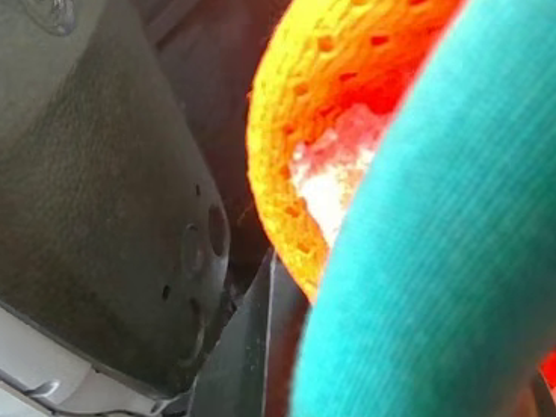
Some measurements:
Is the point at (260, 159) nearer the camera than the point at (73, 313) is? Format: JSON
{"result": true}
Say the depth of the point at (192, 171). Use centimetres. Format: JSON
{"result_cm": 28.1}
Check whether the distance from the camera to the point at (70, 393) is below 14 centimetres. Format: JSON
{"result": false}
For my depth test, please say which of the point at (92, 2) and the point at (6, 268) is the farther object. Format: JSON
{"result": "point at (92, 2)"}
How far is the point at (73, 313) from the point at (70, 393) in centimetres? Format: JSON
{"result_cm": 3.2}
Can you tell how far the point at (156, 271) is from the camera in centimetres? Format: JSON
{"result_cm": 24.5}
